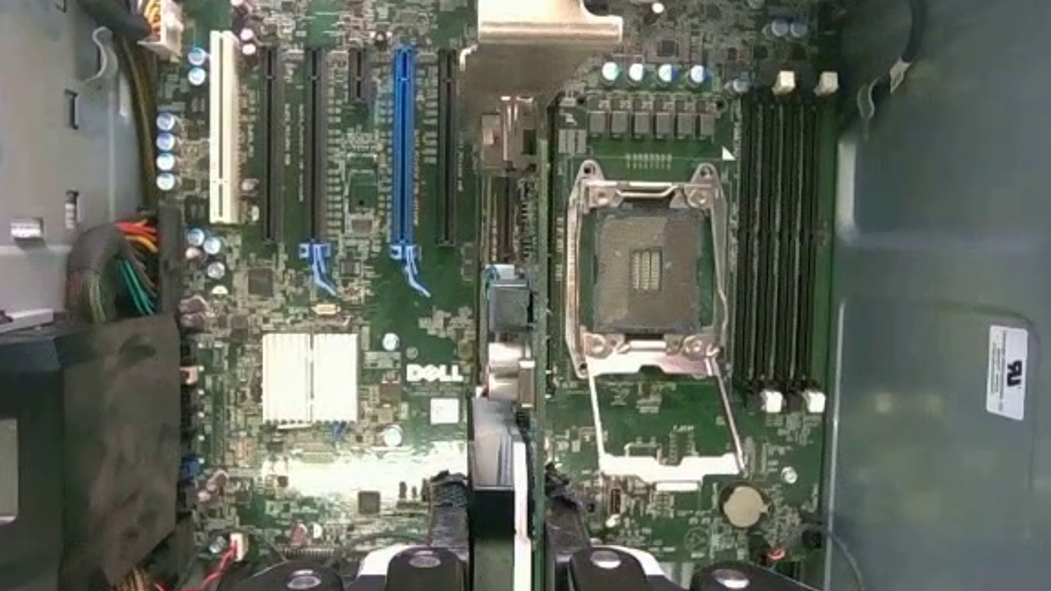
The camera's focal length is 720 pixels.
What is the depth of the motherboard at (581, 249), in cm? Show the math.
Physical size ≈ 30.3 cm
Endpoints: (186, 241), (829, 255)
Size in pixels = sqrt((829 - 186)^2 + (255 - 241)^2) = 643 px
Distance = focal length * physical size / size in pixels = 720 * 30.3 / 643 = 33.9 cm
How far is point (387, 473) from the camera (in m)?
0.345
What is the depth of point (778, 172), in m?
0.340
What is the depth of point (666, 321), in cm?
34.2
